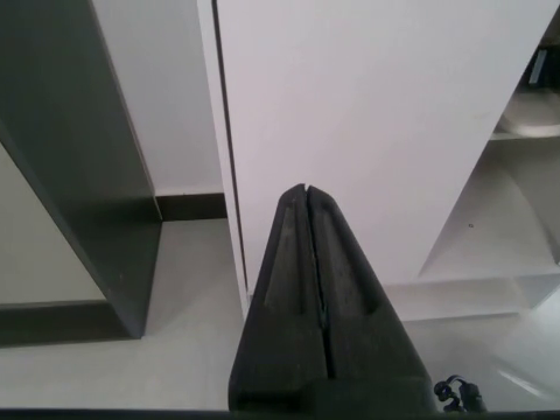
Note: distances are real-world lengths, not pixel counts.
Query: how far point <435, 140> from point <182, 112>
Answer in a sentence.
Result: My estimate is 0.40 m.
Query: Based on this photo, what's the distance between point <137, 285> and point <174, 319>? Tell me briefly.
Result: Around 0.09 m, point to point.
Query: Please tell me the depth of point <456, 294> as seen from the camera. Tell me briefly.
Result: 0.66 m, roughly.
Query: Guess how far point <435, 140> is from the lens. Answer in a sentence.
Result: It's about 0.35 m away.
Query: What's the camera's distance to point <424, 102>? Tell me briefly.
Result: Close to 0.33 m.
